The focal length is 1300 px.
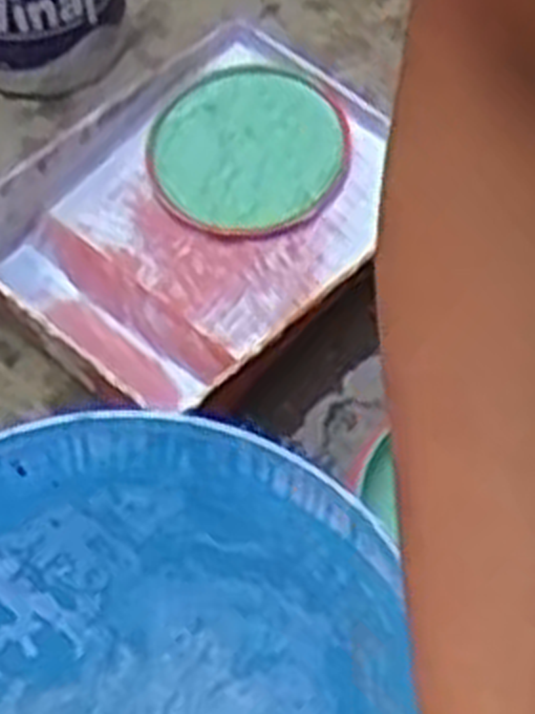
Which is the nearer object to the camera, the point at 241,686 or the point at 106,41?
the point at 241,686

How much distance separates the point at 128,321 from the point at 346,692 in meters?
0.540

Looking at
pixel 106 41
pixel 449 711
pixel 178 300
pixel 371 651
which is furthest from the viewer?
pixel 106 41

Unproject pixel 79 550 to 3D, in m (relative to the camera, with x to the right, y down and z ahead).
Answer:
(-0.100, 0.103, 0.686)

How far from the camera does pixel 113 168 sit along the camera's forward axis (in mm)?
1187

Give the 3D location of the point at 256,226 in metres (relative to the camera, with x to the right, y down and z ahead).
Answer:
(-0.009, -0.111, 1.140)

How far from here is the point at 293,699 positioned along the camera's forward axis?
643mm

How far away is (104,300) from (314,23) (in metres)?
0.373

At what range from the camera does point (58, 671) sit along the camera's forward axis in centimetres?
65.8

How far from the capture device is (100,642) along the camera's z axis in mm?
667

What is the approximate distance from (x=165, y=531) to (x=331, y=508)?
10.1 cm

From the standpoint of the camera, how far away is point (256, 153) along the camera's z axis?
3.826 ft

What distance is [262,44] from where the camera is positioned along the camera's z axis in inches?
48.10

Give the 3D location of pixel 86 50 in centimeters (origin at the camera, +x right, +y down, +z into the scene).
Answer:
(-16.6, -28.0, 124.5)

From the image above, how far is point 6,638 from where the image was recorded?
2.176ft

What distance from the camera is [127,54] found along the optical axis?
1.268m

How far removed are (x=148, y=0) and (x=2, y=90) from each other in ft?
0.543

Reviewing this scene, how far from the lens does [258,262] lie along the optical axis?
1123 millimetres

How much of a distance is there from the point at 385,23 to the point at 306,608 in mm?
764

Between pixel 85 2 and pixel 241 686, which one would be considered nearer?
pixel 241 686

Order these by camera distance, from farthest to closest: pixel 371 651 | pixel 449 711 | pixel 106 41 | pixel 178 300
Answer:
pixel 106 41 → pixel 178 300 → pixel 371 651 → pixel 449 711

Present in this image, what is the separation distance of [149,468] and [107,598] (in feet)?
0.239

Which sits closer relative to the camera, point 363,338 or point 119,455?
point 119,455
